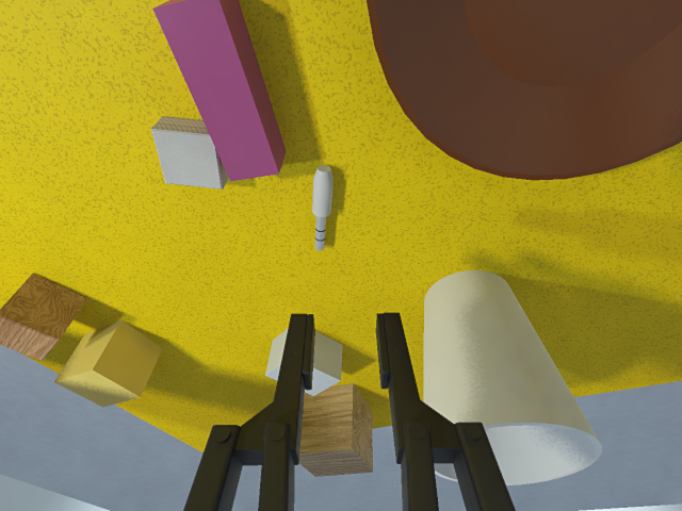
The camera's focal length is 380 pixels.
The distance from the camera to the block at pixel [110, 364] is 0.300m.
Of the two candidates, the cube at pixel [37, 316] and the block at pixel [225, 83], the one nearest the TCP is the block.
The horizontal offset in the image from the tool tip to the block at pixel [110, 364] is 0.185m to the left.
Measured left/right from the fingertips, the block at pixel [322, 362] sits 0.016m to the left.
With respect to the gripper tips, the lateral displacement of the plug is 0.012m to the left.
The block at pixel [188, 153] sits 0.122m from the gripper's fingertips.
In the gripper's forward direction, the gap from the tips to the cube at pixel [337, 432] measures 0.067m.
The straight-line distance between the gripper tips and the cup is 0.101m.
